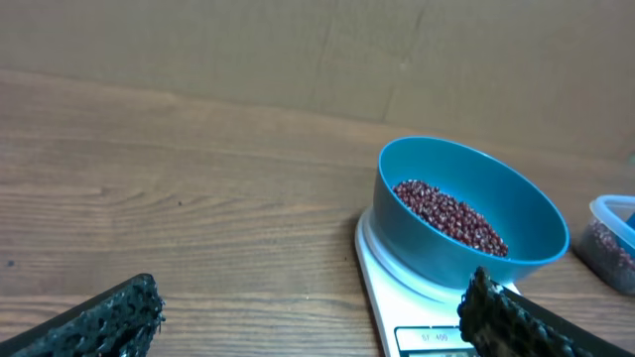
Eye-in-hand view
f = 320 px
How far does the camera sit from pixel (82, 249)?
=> about 264 millimeters
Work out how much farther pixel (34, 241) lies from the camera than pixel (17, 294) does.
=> about 34 millimeters
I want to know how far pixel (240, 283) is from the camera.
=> about 273 millimeters
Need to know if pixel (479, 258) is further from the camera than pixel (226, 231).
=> no
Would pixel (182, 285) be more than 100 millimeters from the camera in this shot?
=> yes
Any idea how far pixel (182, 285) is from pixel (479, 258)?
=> about 227 millimeters
